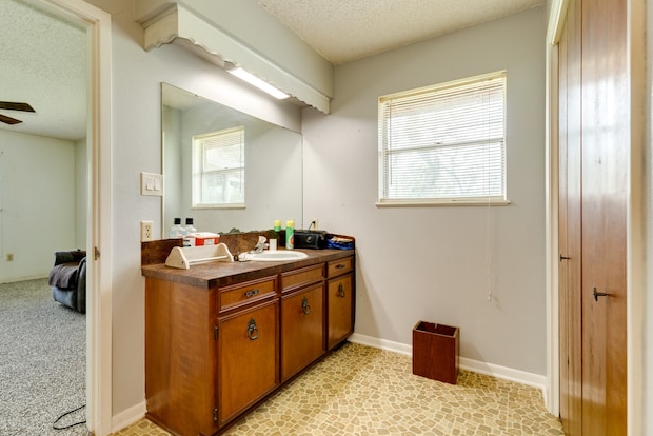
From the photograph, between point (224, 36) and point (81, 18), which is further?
point (224, 36)

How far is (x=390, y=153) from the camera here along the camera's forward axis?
8.69 feet

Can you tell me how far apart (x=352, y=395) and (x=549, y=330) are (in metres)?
1.22

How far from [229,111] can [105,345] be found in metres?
1.70

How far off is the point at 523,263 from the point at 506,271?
0.40 feet

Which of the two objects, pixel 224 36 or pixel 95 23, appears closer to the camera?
pixel 95 23

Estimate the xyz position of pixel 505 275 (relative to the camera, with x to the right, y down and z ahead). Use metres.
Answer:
(1.26, 0.41, 2.19)

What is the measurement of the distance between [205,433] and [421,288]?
1.74 m

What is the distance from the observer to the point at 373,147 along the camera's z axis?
8.74 feet

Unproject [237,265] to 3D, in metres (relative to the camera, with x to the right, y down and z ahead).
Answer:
(-0.53, 0.29, 1.83)

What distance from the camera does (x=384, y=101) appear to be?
266cm

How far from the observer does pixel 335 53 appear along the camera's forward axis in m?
2.67

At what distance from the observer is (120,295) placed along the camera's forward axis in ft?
5.41

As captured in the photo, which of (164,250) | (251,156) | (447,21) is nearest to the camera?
(164,250)

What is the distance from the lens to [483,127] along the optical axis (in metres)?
2.28

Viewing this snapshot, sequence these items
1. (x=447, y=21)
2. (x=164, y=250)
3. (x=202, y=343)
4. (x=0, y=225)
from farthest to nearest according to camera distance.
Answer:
(x=0, y=225), (x=447, y=21), (x=164, y=250), (x=202, y=343)

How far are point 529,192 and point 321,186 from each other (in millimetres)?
1635

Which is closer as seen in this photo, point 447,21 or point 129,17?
point 129,17

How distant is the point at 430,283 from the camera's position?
2440 millimetres

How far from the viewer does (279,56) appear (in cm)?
225

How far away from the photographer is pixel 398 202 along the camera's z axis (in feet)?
8.40

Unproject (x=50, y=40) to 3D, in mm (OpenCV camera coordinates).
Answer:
(-2158, -1385, 2395)

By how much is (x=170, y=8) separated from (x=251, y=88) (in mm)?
878
